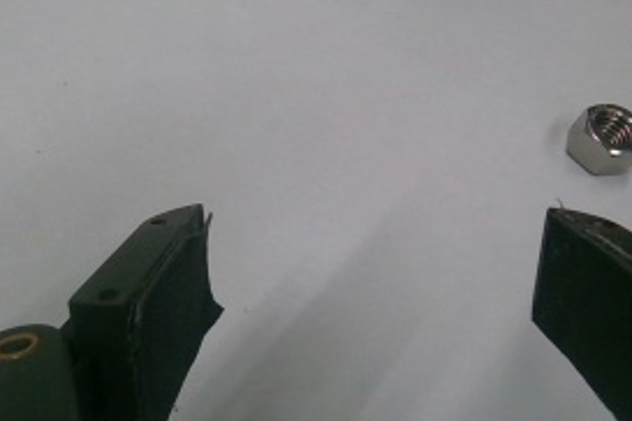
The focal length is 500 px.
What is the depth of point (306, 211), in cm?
14.9
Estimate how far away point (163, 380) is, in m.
0.074
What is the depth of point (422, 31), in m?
0.193
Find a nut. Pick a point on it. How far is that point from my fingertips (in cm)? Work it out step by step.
Where the fingertips would meet: pixel (366, 242), depth ≈ 11.2 cm
Nut: pixel (610, 135), depth ≈ 16.1 cm
Forward = object depth − fingertip depth = 16.1 − 11.2 = 4.9 cm
Right of the fingertips ≈ 8.3 cm
Down from the fingertips ≈ -3.4 cm
Total distance = √(forward² + right² + down²) = √(4.9² + 8.3² + (-3.4)²) = 10.2 cm
